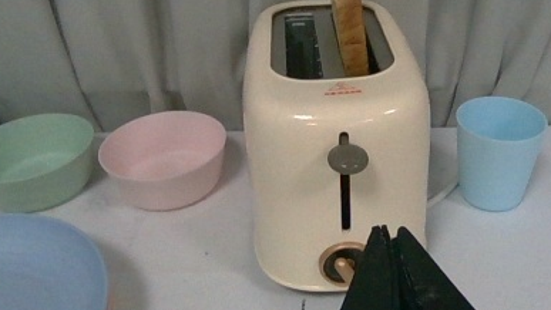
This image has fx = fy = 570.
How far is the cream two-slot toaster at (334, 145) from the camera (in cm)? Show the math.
Physical size: about 12.3 cm
Endpoints: (247, 145), (429, 145)
Size in the image = 429 - 247 = 182 px
Depth = focal length * physical size / size in the image = 570 * 12.3 / 182 = 38.5 cm
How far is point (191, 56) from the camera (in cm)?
56.5
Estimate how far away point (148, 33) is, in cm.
54.9
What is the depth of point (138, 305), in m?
0.430
